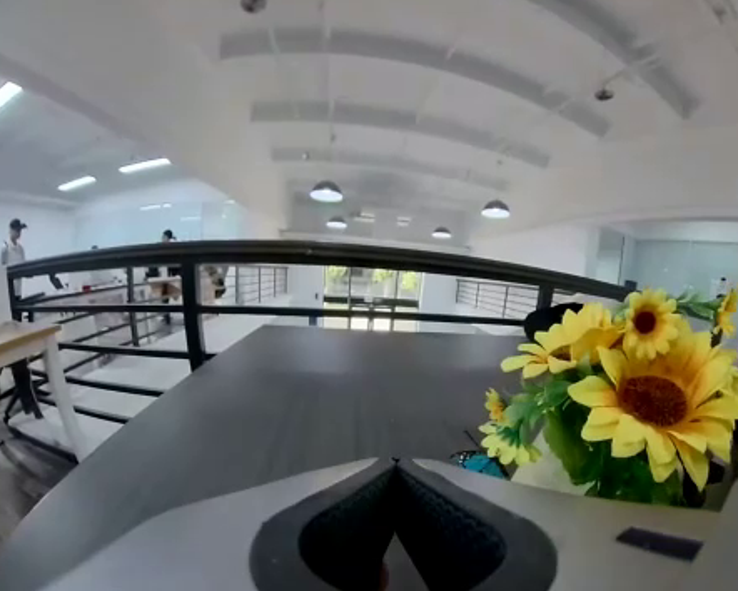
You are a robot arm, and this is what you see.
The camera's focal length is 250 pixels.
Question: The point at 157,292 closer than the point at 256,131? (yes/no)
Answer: Yes

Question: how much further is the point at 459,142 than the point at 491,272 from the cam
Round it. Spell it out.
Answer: Three hundred forty-three centimetres

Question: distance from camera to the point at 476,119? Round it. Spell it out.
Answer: Three hundred sixty-nine centimetres

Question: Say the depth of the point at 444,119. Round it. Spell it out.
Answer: Three hundred eighty-four centimetres

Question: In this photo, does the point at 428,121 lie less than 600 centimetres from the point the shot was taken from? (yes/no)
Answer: Yes

